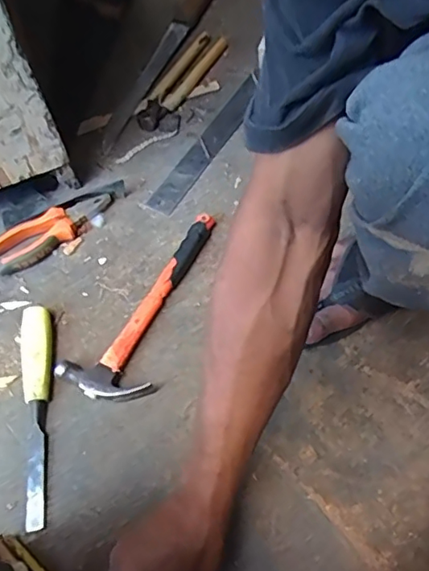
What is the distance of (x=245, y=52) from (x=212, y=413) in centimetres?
63.7

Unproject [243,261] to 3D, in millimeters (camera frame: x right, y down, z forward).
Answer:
(21, -17, 407)

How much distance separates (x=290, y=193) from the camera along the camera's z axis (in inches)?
14.86

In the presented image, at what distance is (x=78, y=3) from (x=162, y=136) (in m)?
0.310

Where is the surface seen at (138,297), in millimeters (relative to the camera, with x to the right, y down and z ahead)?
(-90, 15, 655)

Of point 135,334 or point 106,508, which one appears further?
point 135,334

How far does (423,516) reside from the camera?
1.663 feet

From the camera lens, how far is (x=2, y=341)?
628mm

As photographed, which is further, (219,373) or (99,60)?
(99,60)

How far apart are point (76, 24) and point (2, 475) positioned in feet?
2.323

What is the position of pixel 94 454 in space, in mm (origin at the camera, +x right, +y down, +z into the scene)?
(-119, 169, 552)

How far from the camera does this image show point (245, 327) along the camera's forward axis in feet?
1.365

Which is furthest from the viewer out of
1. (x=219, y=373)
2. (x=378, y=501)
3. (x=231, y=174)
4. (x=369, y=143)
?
(x=231, y=174)

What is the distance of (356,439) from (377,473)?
37mm

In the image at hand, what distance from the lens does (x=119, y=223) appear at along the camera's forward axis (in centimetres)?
71.1

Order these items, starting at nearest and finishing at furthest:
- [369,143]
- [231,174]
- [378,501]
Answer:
[369,143]
[378,501]
[231,174]

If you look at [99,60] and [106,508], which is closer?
[106,508]

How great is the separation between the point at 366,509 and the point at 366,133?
0.389 metres

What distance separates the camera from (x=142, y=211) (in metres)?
0.721

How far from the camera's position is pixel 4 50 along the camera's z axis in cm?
54.9

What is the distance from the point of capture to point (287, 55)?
1.012 ft

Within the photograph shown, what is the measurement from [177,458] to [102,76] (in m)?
0.592

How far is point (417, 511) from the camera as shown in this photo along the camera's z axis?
510 millimetres
